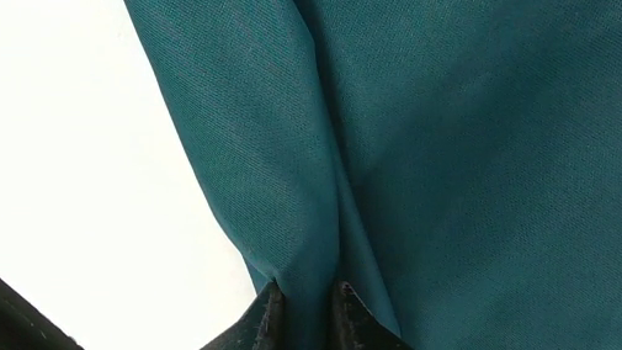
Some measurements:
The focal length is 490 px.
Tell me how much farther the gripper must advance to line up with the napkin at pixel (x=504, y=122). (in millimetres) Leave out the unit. 20
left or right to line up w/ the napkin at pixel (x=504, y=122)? right
